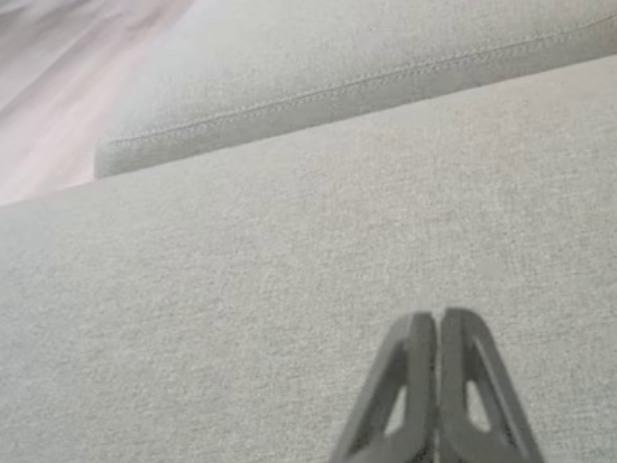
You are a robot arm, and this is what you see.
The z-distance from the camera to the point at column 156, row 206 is 472 mm.
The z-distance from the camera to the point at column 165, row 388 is 313 mm.
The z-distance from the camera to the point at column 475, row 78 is 652 mm.
